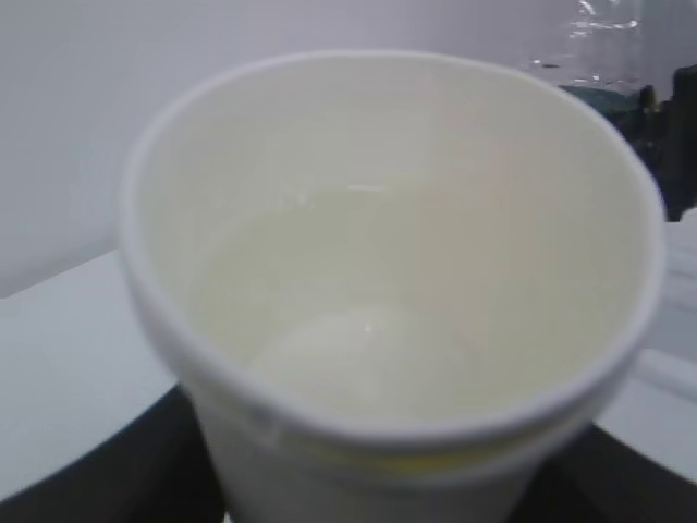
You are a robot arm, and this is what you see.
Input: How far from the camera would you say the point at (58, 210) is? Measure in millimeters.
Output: Roughly 364 millimeters from the viewpoint.
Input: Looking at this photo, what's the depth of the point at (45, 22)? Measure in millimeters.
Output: Roughly 314 millimeters.
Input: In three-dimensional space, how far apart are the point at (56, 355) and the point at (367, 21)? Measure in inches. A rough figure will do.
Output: My estimate is 16 inches.
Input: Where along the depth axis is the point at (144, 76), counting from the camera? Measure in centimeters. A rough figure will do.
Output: About 37 centimeters from the camera.
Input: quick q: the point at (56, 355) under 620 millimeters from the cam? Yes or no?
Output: yes
